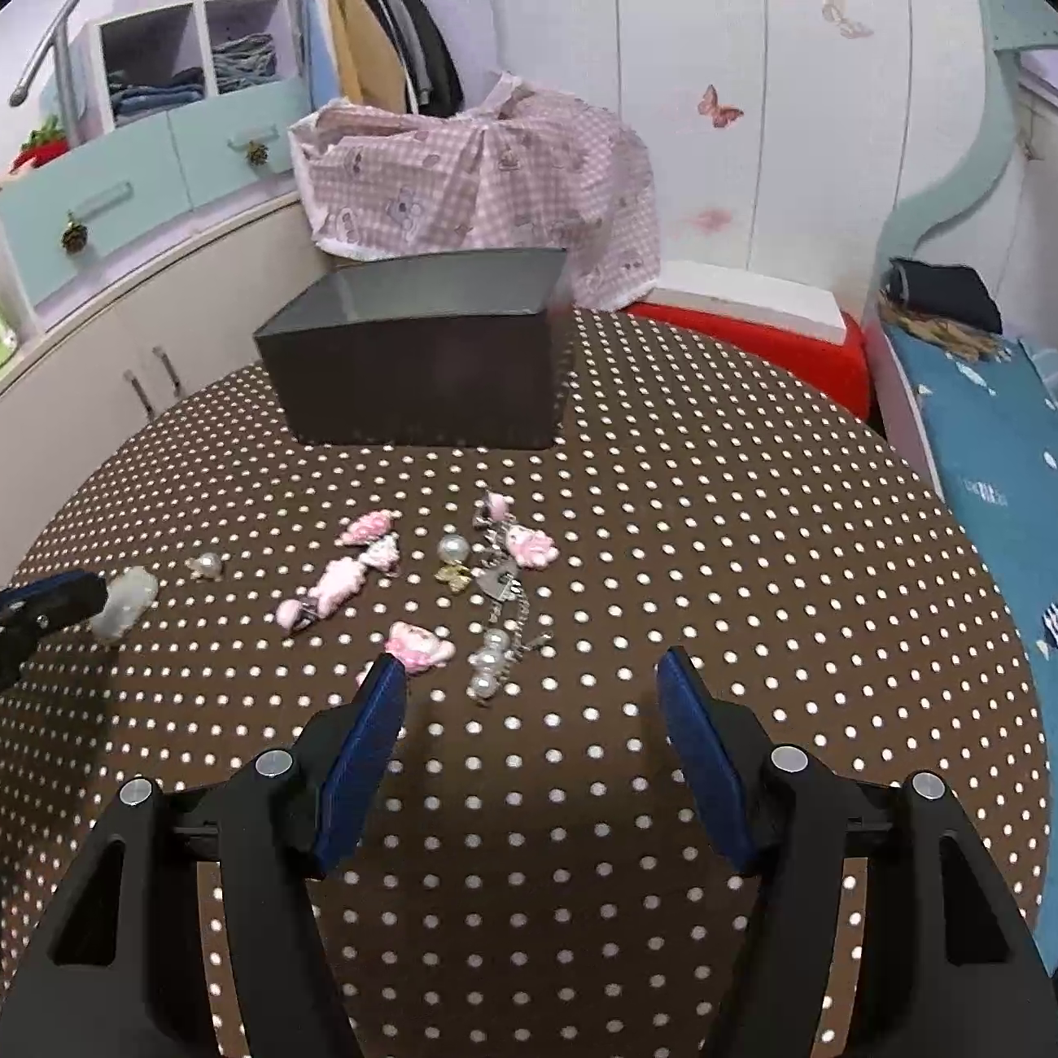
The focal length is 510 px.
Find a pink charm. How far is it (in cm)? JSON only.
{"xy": [533, 548], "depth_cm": 18.4}
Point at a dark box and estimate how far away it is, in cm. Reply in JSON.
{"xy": [434, 347], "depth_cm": 19.5}
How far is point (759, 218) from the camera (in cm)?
109.7
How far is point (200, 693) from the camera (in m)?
0.158
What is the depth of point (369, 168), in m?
0.714
